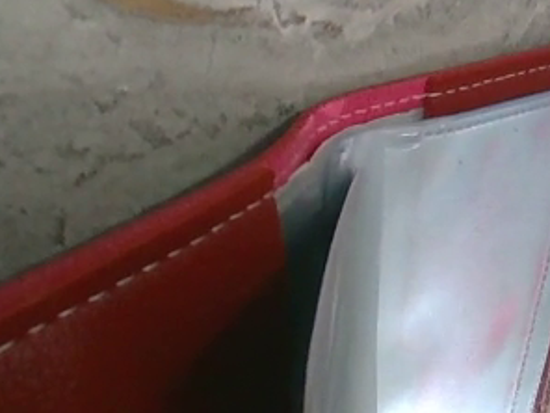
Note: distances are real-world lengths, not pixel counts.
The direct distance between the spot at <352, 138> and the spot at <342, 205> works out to 0.009 m.
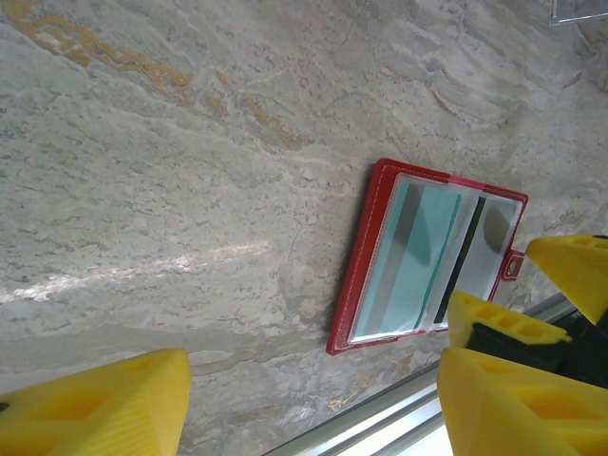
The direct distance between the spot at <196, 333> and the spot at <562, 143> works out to 0.292 m.
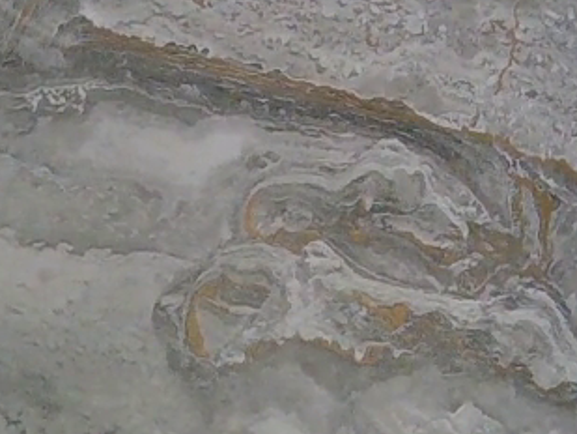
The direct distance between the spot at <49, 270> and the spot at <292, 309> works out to 0.050 m.
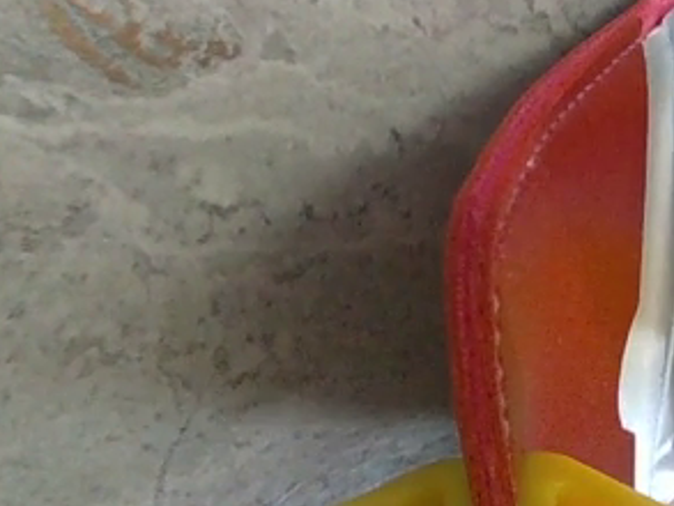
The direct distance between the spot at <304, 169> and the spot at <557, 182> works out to 0.028 m.
